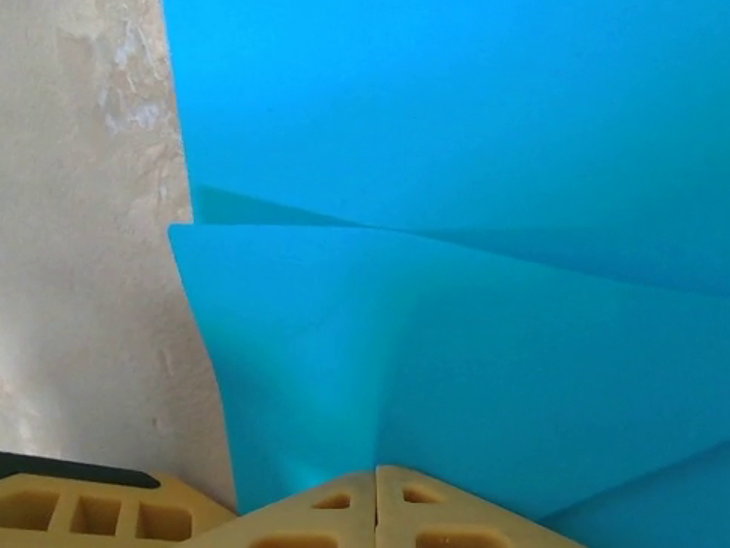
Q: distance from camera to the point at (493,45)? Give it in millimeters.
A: 65 mm or so.
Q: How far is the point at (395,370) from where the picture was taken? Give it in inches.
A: Around 3 in.
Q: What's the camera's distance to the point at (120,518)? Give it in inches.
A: Close to 4 in.
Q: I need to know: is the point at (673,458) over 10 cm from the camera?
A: no
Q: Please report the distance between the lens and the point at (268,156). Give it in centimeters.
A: 9 cm, roughly.
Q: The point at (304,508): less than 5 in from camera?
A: yes
